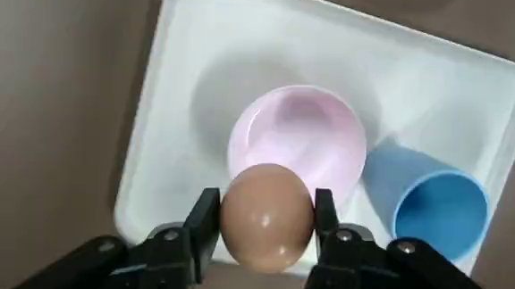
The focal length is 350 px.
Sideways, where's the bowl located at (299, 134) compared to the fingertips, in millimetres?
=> 16 millimetres right
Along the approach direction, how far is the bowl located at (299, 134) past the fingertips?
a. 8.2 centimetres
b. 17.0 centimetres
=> b
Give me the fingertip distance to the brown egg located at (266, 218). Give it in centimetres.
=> 2.7 centimetres
